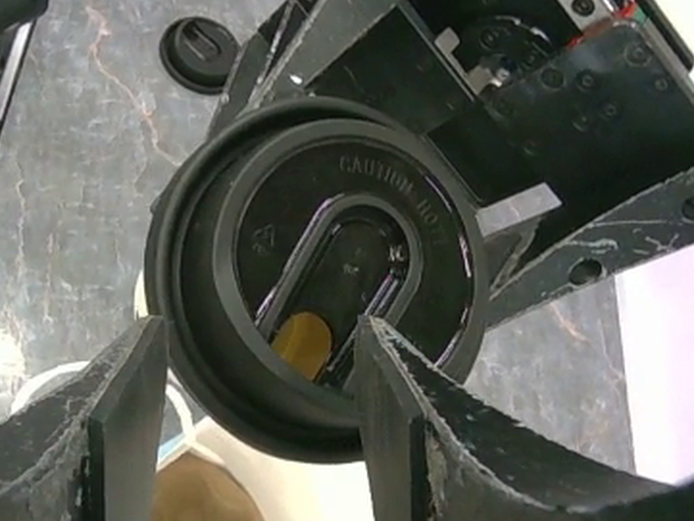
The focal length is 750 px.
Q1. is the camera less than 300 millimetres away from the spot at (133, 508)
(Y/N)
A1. Y.

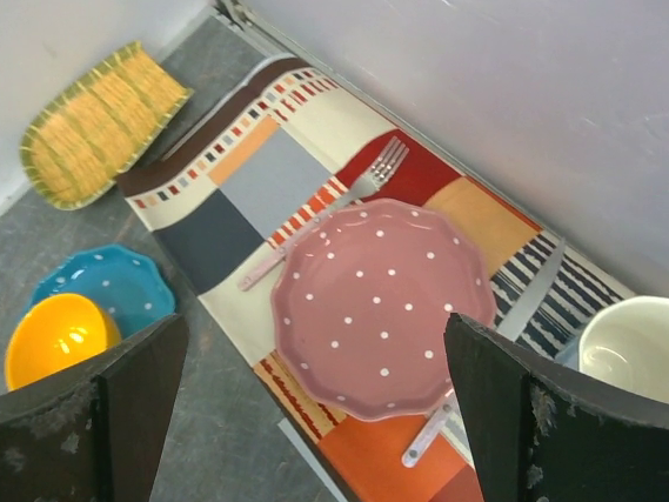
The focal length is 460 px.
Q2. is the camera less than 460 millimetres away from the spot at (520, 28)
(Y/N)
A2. Y.

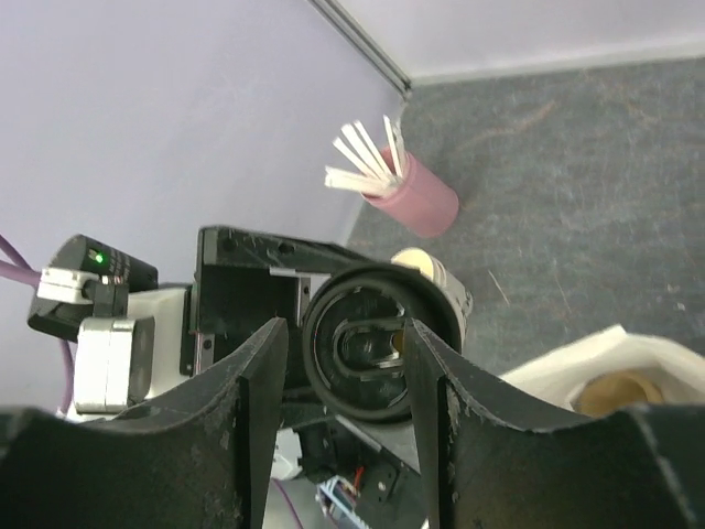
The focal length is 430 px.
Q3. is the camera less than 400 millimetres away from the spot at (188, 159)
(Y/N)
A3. N.

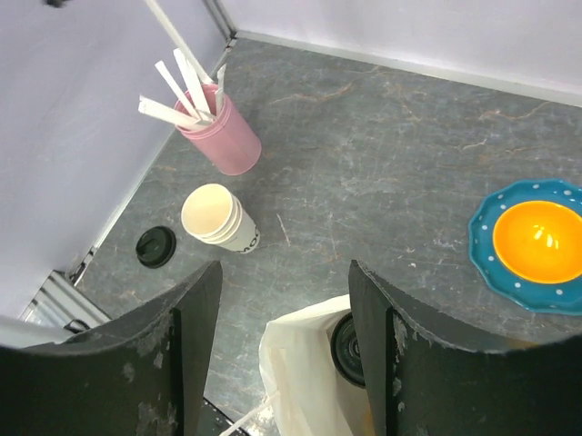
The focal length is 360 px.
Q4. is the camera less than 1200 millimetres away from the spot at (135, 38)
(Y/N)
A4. Y.

